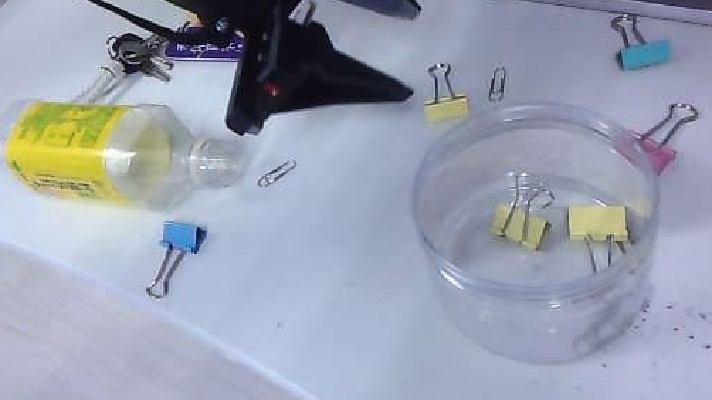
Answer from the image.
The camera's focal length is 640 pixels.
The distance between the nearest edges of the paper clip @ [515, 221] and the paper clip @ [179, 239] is 7 inches.
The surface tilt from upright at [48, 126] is 86 deg.
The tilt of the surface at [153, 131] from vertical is 60 deg.
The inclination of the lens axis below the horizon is 52 deg.
